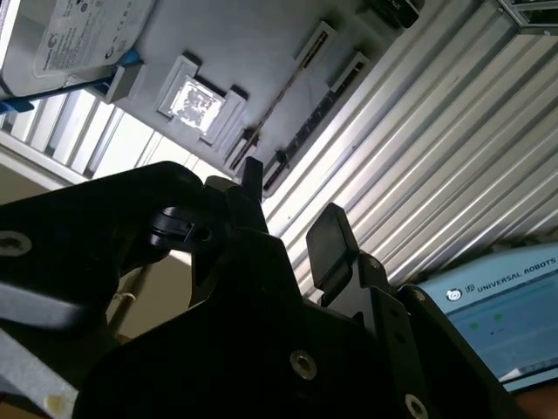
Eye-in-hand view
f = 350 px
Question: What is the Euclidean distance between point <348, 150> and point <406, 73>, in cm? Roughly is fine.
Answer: 8 centimetres

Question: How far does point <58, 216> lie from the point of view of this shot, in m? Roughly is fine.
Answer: 0.07 metres

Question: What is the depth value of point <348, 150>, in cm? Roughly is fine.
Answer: 33 centimetres

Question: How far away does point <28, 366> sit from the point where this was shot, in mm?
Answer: 58 millimetres

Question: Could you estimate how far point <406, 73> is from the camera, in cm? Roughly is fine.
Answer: 30 centimetres

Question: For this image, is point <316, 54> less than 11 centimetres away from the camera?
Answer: no

